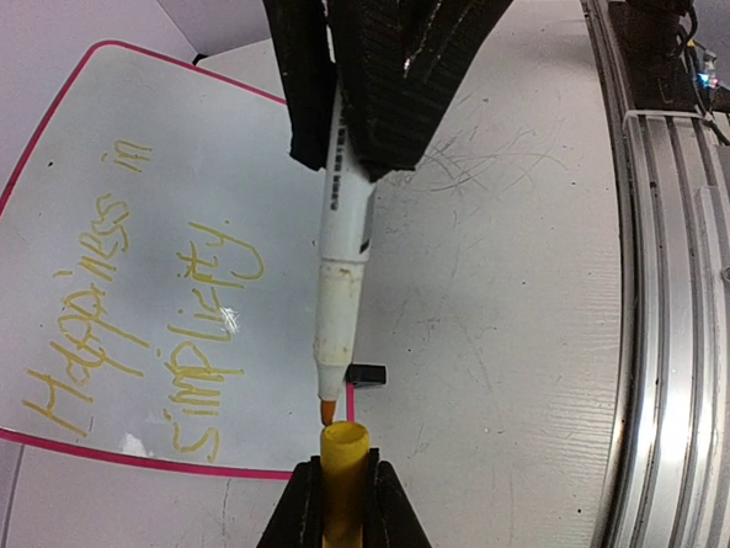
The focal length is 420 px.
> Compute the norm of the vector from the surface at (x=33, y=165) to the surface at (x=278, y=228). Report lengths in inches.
About 7.9 in.
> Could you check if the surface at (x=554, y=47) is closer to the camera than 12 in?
Nope.
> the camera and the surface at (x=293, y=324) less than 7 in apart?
Nope.
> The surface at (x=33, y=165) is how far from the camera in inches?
About 8.8 in.
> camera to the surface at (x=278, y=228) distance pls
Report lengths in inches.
About 13.1 in.
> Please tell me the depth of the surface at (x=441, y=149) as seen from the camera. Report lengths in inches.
About 16.4 in.
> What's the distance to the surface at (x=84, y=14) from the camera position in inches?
About 20.2 in.
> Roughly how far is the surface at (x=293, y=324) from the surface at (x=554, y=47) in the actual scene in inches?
About 17.4 in.
